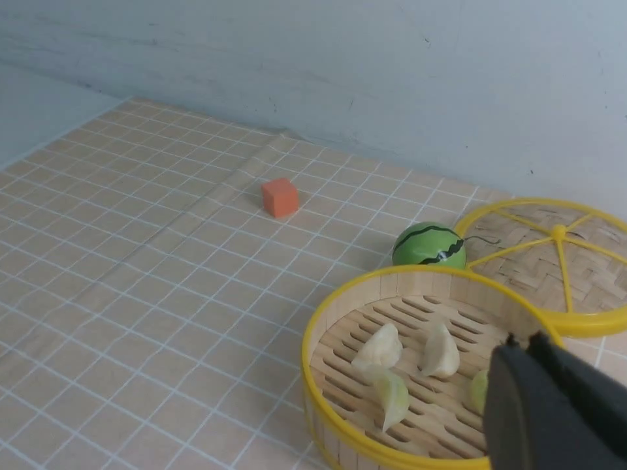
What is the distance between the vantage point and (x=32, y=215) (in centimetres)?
84.3

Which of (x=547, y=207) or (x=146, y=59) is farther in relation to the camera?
(x=146, y=59)

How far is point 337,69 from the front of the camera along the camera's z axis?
2.816 ft

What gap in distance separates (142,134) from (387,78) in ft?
1.48

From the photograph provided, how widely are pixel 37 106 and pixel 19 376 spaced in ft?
2.31

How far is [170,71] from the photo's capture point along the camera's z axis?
1.05 metres

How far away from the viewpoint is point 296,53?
2.898 ft

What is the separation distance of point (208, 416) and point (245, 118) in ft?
1.96

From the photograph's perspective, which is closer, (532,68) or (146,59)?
(532,68)

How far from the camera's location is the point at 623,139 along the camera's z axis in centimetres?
69.2

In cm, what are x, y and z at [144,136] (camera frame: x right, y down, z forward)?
(-29.3, -17.2, 102.3)

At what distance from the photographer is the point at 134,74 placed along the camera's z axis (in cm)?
110.4

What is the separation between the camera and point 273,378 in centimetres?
57.3

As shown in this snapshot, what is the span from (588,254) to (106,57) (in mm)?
907

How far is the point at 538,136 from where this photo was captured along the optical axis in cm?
74.6

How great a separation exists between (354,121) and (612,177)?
13.96 inches

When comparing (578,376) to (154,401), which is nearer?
(578,376)

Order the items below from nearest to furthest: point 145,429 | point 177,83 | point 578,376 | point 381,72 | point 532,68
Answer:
point 578,376
point 145,429
point 532,68
point 381,72
point 177,83

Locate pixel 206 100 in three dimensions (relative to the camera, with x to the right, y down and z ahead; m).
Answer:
(-0.189, -0.237, 1.040)

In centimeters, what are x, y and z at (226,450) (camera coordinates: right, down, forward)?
(-7.5, 18.8, 51.2)

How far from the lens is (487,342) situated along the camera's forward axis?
56.1cm

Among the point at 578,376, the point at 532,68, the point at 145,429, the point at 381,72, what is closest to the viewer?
the point at 578,376

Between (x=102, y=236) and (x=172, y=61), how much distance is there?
39.3 centimetres
